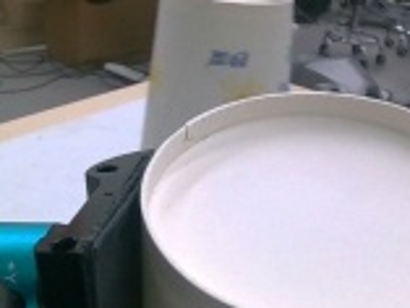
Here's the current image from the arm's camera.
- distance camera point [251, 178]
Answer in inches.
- 3.7 in.
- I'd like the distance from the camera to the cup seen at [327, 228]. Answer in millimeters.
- 84 mm, roughly.
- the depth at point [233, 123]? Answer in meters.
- I'd say 0.106 m.
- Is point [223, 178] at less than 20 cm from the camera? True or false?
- True.
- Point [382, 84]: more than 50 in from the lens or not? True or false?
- True.
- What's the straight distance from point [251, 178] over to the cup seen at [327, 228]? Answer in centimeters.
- Just about 1.6 cm.
